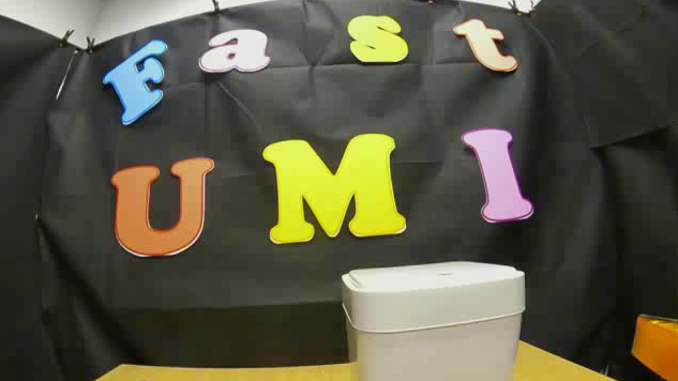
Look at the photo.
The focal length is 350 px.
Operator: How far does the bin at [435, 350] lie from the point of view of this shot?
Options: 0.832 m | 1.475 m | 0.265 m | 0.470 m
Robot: 0.265 m
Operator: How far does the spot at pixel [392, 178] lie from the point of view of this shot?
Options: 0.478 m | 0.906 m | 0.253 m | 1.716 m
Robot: 0.906 m
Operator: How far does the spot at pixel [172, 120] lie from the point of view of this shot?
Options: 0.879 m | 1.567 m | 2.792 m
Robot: 0.879 m
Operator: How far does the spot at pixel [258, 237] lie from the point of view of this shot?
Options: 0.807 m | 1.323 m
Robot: 0.807 m
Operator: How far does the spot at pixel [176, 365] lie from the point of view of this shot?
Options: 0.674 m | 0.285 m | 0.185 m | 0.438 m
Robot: 0.674 m
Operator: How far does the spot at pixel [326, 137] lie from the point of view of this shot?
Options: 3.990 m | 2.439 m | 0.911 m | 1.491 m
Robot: 0.911 m
